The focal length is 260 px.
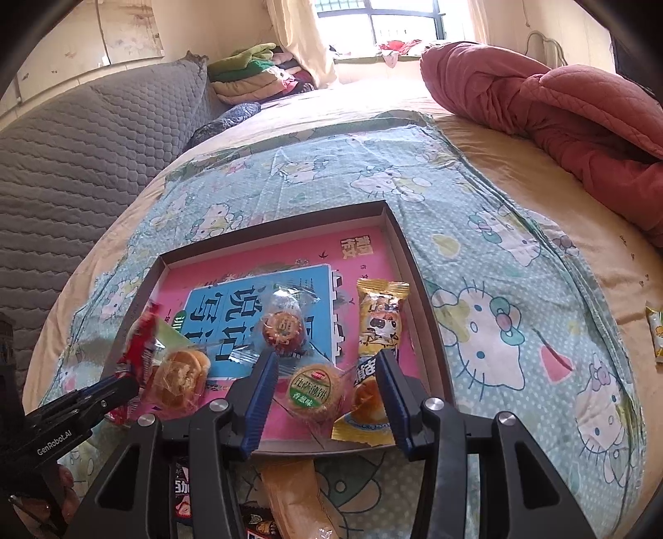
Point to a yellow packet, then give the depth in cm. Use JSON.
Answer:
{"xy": [381, 319], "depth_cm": 16.0}

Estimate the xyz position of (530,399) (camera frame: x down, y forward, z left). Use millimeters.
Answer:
(76, 124, -141)

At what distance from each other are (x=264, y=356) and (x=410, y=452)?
0.241 ft

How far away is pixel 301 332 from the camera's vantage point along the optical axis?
0.584 ft

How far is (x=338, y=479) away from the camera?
0.126 metres

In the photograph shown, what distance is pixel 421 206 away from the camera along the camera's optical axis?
286 mm

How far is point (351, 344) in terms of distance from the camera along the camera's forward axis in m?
0.186

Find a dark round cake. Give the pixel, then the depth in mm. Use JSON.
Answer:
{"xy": [284, 328], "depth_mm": 175}

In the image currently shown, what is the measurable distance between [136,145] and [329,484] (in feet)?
3.661

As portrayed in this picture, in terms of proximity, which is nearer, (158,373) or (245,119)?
(158,373)

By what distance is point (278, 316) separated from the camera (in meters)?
0.179

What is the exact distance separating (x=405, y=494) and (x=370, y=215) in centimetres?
25.4

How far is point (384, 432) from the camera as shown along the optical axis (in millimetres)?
124

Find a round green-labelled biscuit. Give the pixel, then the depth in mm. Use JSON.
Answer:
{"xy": [315, 392], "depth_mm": 141}

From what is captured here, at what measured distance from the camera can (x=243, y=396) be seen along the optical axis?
83 millimetres

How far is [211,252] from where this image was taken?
0.292 metres

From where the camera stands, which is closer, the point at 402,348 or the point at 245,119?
the point at 402,348

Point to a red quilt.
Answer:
(559, 108)

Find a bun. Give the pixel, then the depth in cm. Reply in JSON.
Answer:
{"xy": [178, 375], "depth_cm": 16.2}

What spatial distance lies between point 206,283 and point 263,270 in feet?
0.241

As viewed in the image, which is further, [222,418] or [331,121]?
[331,121]

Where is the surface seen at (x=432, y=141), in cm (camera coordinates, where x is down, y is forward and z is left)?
(-30.0, 41.8, -20.9)
